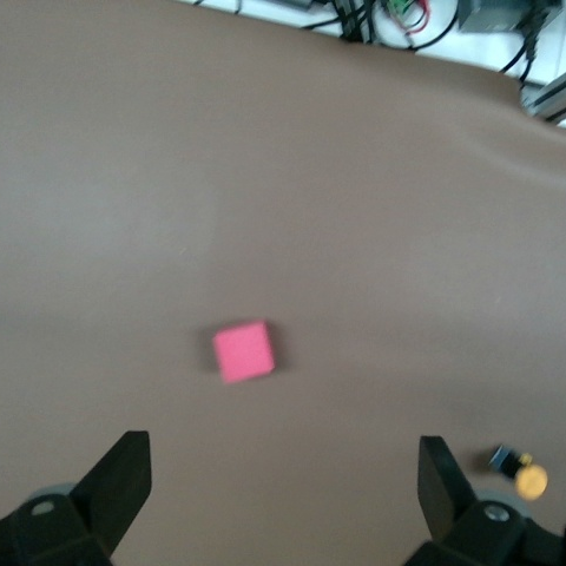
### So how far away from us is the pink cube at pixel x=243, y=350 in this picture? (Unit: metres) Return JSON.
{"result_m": 0.550}

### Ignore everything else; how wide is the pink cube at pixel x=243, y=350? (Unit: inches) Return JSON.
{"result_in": 2.7}

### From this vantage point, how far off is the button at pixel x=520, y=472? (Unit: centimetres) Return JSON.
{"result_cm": 58.0}

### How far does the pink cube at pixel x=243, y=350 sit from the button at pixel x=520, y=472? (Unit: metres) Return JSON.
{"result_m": 0.385}

